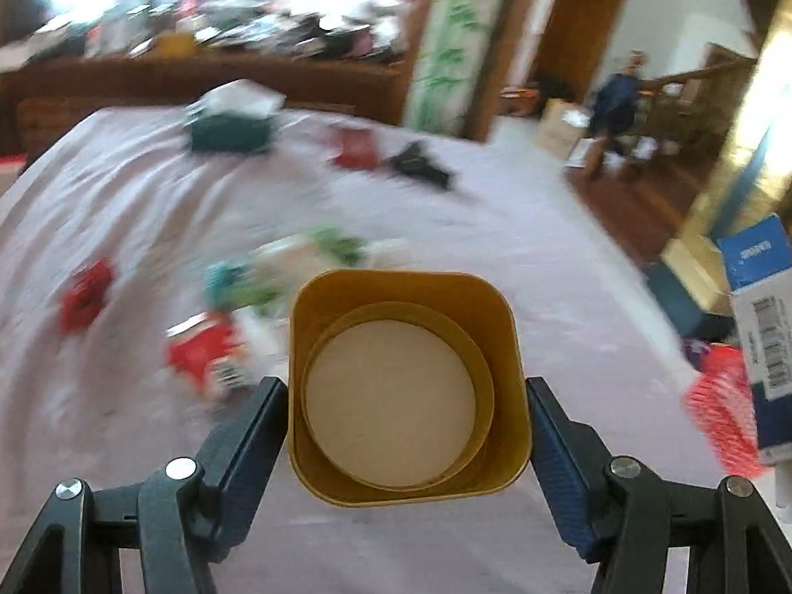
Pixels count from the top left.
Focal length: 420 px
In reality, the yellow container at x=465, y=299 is 66 mm wide.
